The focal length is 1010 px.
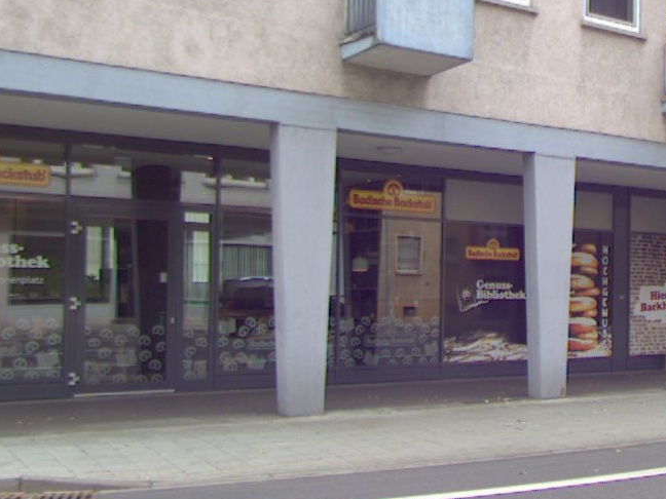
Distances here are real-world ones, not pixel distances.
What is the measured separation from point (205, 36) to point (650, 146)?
7027mm

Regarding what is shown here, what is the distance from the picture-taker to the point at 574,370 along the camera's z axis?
17.4 metres

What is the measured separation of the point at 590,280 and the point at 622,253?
3.05 ft

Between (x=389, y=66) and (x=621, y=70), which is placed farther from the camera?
(x=621, y=70)

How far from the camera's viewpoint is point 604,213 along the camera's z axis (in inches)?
734

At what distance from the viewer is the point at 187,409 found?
12405 mm

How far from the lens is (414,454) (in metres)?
9.90

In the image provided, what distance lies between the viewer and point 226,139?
15.3 m

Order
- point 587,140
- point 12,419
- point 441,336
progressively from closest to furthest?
point 12,419 → point 587,140 → point 441,336

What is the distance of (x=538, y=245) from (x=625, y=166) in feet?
12.4

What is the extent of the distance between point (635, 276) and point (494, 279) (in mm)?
3393

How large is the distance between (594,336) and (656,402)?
5.37 m

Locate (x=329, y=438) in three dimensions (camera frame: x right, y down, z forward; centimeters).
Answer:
(-1, 189, 1066)

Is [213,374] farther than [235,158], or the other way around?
[235,158]

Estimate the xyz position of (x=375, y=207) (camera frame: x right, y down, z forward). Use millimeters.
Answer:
(840, -747, 19252)

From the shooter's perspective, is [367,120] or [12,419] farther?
[367,120]

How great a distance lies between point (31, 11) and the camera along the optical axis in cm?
1124

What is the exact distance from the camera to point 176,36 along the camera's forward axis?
11.9 metres

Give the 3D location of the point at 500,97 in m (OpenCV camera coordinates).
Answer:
(2.29, -2.03, 13.86)

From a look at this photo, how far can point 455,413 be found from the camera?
39.7ft

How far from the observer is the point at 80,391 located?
46.5 feet

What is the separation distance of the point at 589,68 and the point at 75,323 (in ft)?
25.9

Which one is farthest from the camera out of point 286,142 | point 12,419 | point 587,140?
point 587,140
